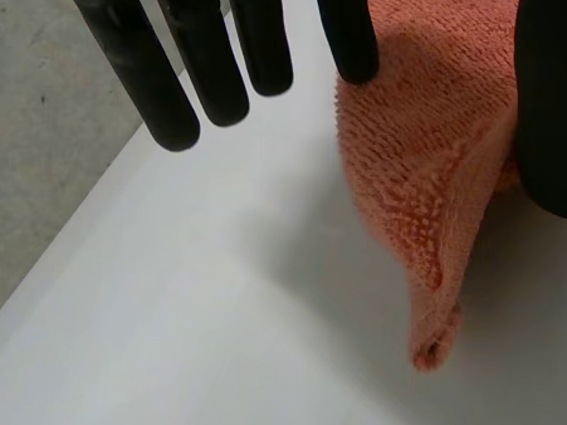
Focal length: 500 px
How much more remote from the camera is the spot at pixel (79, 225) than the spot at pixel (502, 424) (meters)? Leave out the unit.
0.34

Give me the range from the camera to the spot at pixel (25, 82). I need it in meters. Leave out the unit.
0.56

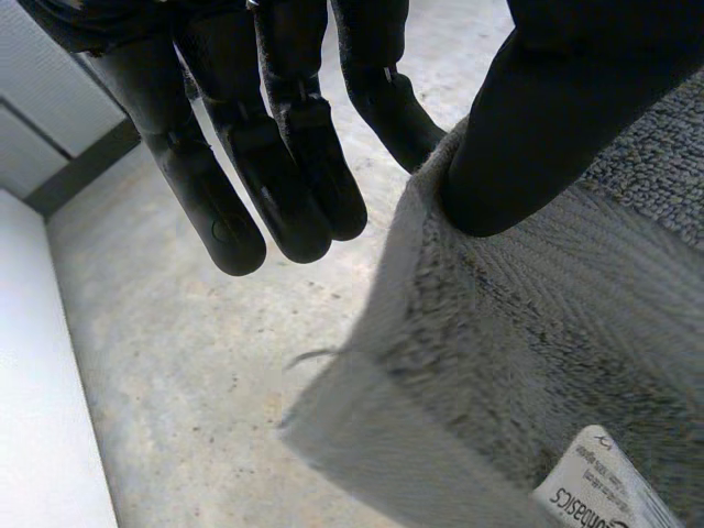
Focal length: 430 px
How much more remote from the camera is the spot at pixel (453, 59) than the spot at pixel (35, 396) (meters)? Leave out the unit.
0.26

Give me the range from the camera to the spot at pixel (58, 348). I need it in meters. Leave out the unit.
0.79

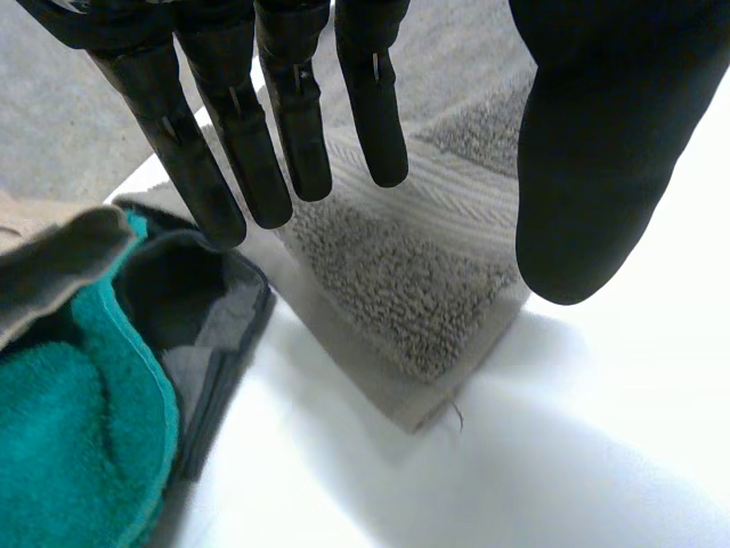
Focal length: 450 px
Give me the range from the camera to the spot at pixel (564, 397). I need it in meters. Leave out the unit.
0.14

